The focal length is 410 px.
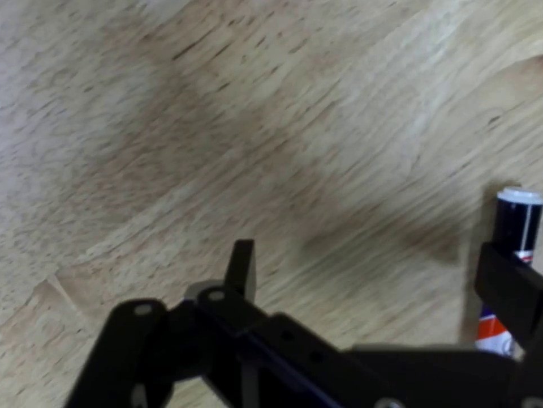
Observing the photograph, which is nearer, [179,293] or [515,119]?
[515,119]

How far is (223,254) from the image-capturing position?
175 millimetres

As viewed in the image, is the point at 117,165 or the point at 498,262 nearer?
the point at 498,262

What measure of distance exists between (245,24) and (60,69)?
0.07 metres

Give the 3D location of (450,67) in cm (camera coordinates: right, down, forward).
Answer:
(6.8, -5.2, 15.5)

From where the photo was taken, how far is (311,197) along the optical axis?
0.552 ft

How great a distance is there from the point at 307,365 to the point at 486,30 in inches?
5.47

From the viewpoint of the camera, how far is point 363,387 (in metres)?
0.07

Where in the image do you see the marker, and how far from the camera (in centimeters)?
[517, 226], 15.4 centimeters

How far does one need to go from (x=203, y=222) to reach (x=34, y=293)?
81 mm

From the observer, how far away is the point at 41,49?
16.0 cm

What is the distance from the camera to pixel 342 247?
0.566ft

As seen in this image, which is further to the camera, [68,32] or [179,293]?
[179,293]

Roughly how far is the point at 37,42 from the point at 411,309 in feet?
0.60

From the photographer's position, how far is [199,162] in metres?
0.17

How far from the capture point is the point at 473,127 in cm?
15.9

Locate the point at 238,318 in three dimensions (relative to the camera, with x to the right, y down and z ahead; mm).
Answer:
(-8, 29, 104)

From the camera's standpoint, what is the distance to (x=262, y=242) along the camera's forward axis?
0.17m
